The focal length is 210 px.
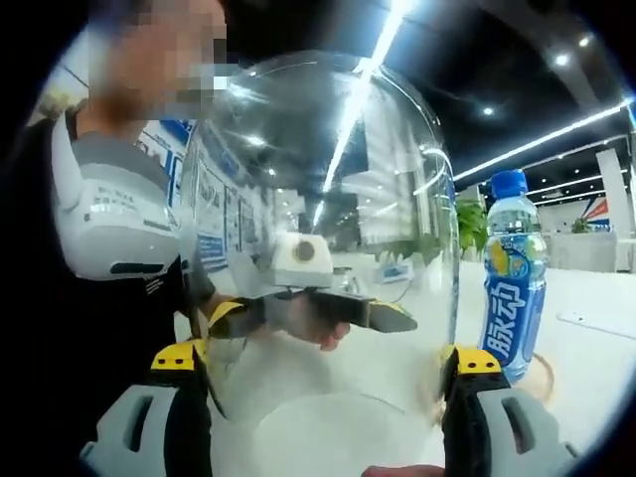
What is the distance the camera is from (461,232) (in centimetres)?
48.4

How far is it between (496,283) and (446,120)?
11.374 ft

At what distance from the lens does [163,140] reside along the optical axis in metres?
1.32

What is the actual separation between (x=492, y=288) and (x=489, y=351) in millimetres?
64

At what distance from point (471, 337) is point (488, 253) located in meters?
0.20

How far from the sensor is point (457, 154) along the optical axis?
322.9 cm

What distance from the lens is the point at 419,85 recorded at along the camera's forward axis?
1.92m

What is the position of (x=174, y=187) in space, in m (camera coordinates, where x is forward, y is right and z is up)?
(1.611, -1.486, 0.559)

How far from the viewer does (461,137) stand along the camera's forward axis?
272.5cm

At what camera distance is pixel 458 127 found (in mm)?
2521

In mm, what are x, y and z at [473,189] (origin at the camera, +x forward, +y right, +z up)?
(3866, 3373, 1267)

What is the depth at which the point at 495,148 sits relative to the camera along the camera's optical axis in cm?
266.1

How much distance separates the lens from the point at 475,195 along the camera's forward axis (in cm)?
369.2

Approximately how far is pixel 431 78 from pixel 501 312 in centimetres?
286.1

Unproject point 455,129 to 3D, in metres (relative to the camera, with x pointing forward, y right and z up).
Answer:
(2.584, 2.103, 1.872)

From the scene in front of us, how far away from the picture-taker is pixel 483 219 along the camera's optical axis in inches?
19.77
